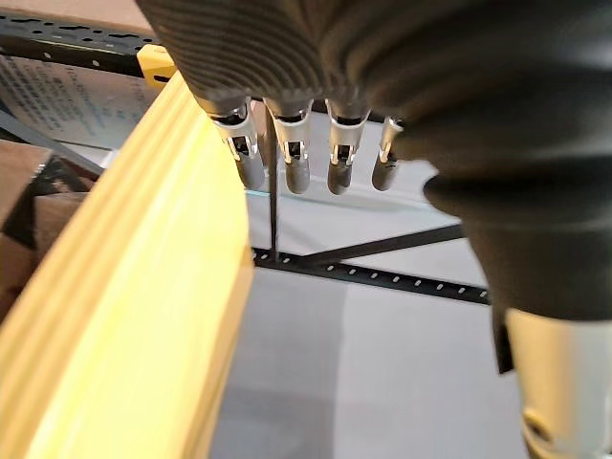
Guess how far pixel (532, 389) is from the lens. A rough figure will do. Around 6 cm
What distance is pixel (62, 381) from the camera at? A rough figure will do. Around 14 cm
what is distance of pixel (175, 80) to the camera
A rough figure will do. Around 29 cm
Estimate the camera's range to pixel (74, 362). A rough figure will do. Around 15 cm
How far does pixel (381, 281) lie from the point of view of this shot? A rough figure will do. Around 71 cm
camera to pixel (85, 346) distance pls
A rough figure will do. Around 15 cm
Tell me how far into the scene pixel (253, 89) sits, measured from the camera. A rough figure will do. Around 8 cm
